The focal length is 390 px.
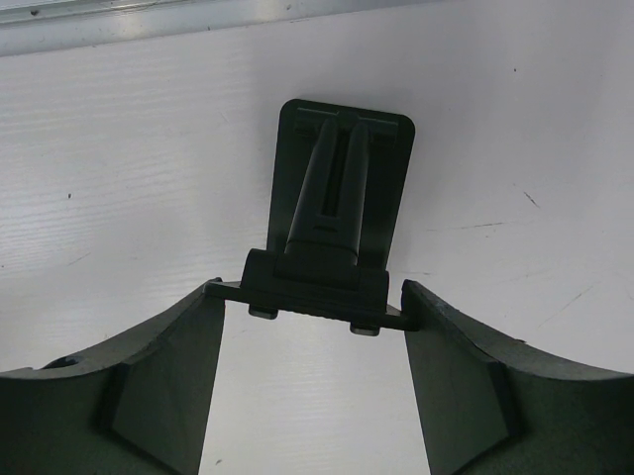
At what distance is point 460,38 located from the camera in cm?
19.3

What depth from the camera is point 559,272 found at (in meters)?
0.234

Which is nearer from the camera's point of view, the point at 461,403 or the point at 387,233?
the point at 461,403

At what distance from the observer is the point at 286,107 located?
0.649 ft

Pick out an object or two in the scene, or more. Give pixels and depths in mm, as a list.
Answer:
- black bracket (342,178): 160 mm

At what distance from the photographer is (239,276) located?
242 mm

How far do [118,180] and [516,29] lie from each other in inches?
8.97

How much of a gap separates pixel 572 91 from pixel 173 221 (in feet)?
0.754

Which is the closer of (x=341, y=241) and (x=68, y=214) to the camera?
(x=341, y=241)

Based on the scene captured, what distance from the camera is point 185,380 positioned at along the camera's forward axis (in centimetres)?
9.9

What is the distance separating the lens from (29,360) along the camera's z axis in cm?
27.1

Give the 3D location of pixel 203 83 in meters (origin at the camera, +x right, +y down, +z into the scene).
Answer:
(-0.061, -0.085, 0.205)

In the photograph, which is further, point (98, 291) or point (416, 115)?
point (98, 291)

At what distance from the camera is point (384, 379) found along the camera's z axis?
265mm

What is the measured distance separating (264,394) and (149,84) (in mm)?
209

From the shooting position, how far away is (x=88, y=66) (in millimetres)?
203

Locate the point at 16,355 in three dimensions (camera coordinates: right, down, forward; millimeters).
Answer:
(-213, 79, 270)

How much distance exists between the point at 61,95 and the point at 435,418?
23.7cm
